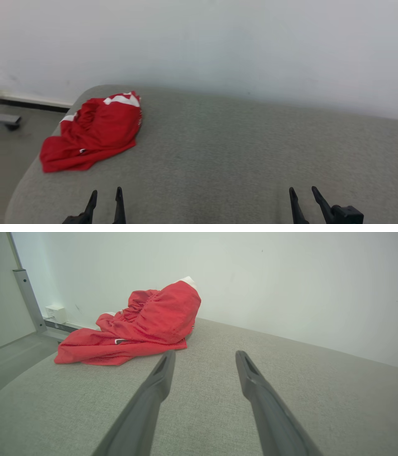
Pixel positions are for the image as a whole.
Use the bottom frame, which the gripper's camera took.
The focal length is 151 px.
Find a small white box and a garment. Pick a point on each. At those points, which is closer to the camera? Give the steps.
Small white box: pixel (56, 313), depth ~ 79.6 cm
Garment: pixel (140, 325), depth ~ 28.6 cm
Comparison: 28.6 < 79.6
Answer: garment
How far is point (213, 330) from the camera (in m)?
0.424
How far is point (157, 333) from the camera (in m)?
0.275
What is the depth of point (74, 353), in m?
0.247
